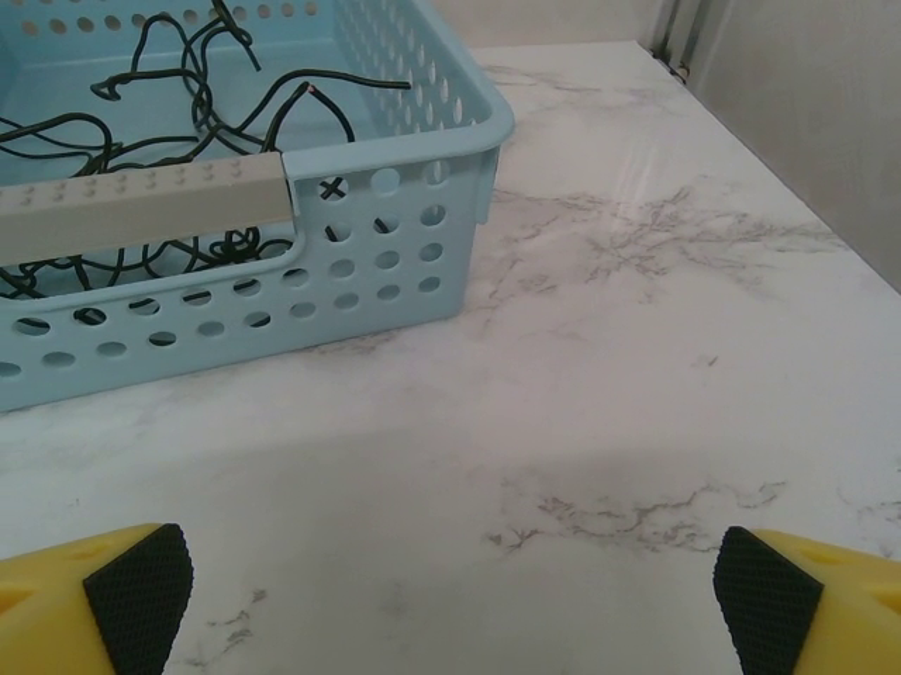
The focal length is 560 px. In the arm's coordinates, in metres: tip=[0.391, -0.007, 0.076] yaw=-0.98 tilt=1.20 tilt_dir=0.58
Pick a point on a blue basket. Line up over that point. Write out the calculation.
Blue basket: pixel (417, 169)
Going straight down, the gripper lands at: (445, 653)
Gap right in the picture ≈ -0.011 m
Gap up in the picture ≈ 0.100 m
Picture right, in the arm's axes = (cos(yaw), sin(yaw)) = (cos(-0.98), sin(-0.98)) = (0.557, -0.830)
Picture up, in the arm's axes = (-sin(yaw), cos(yaw)) = (0.830, 0.557)
Move = gap right * picture right + gap up * picture up = -0.011 * (0.557, -0.830) + 0.100 * (0.830, 0.557) = (0.077, 0.065) m
Goal = tip + move = (0.391, -0.007) + (0.077, 0.065) = (0.468, 0.058) m
Length of the move = sqrt(0.077^2 + 0.065^2) = 0.101 m
Lined up to begin with (within 0.02 m)? 0.101 >= 0.02, so no
